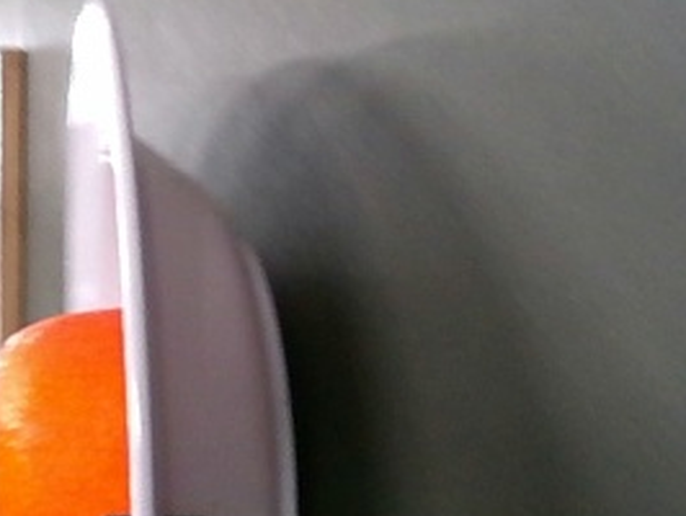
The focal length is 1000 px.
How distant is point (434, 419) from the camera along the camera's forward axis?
17.5cm

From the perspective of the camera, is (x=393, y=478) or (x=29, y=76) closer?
(x=393, y=478)

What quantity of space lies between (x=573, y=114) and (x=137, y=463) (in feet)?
0.261

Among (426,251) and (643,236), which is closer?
(643,236)

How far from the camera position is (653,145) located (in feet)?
0.426

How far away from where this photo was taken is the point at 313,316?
0.723 ft

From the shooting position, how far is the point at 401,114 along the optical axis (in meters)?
0.186

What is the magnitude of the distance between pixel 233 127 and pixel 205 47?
0.035 meters

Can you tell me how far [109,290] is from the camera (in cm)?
30.1

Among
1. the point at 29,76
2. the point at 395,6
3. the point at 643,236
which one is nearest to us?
the point at 643,236

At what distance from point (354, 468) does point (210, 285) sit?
0.055m

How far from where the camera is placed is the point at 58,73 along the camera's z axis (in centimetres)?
52.1

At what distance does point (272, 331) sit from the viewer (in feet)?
0.585

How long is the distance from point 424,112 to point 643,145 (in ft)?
0.178

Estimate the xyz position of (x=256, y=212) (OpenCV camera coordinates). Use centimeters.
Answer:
(-2.2, -1.1, 25.3)

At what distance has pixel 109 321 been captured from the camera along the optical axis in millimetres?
221

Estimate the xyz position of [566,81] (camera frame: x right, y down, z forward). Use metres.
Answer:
(0.031, -0.025, 0.144)

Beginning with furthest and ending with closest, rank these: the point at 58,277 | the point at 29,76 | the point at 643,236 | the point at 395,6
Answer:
1. the point at 29,76
2. the point at 58,277
3. the point at 395,6
4. the point at 643,236

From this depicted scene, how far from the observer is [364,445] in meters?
0.199

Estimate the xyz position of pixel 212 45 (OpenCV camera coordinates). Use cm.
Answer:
(-3.8, -6.1, 28.5)

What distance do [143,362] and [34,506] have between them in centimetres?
6.2

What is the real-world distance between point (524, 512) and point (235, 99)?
0.491 ft

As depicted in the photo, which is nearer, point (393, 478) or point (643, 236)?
point (643, 236)
